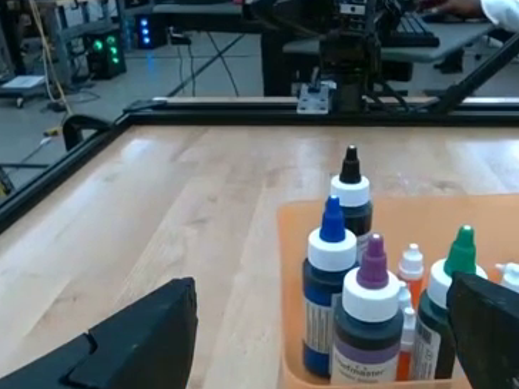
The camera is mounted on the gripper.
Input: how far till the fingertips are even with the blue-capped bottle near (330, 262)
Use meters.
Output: about 0.131 metres
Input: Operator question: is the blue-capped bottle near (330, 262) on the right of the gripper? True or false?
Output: true
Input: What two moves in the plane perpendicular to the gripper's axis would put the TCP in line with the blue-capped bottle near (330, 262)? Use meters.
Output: 0.020 metres right, 0.060 metres down
